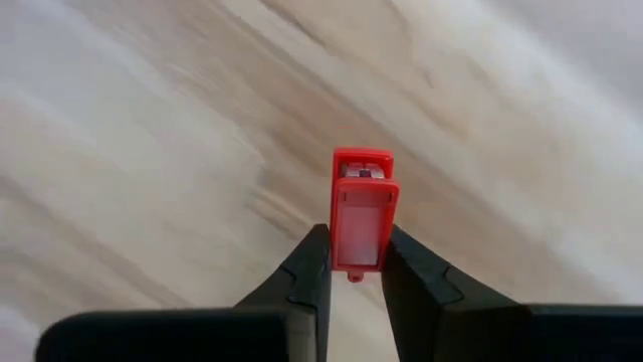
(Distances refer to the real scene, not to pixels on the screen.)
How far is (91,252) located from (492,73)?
19.2 centimetres

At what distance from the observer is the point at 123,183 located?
142 mm

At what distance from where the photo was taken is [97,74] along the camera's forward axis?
0.134 m

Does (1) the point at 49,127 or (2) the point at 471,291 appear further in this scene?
(1) the point at 49,127

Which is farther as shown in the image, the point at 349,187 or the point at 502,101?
the point at 502,101

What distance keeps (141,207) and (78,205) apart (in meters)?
0.029

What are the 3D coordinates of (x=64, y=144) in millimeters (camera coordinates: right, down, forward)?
(-115, -16, 139)

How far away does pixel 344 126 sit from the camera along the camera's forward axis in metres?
0.135

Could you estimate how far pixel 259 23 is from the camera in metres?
0.129

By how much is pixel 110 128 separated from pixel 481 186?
0.529ft

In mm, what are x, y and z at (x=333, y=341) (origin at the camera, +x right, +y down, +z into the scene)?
(2, 76, 153)

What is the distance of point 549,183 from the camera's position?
0.137 m

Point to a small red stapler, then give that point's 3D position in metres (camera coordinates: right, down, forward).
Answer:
(363, 217), at (0.009, 0.010, 0.089)

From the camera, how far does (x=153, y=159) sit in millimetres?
140

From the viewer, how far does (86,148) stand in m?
0.139

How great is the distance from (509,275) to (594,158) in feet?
0.199

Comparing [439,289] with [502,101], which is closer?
[439,289]

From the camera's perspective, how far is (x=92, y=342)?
3.5cm
